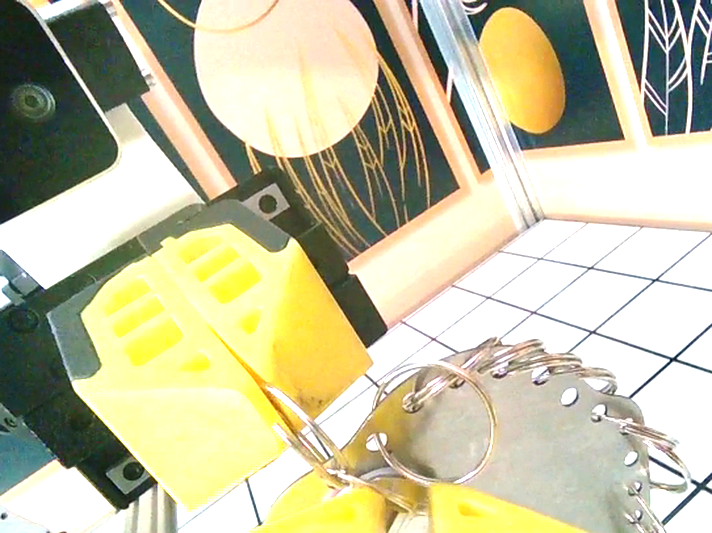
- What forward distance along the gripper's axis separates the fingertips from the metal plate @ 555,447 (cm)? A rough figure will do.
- about 3 centimetres
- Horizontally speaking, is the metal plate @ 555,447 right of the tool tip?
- yes
